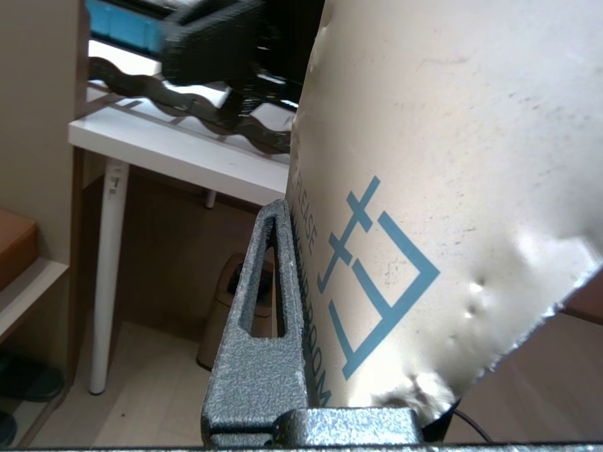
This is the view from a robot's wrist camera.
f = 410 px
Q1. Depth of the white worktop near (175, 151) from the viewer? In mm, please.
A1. 631

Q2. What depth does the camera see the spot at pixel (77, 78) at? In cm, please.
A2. 58.2

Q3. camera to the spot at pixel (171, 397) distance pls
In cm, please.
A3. 103.3

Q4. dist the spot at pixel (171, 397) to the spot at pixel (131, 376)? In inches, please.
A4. 4.6

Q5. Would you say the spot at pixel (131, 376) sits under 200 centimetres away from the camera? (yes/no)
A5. yes

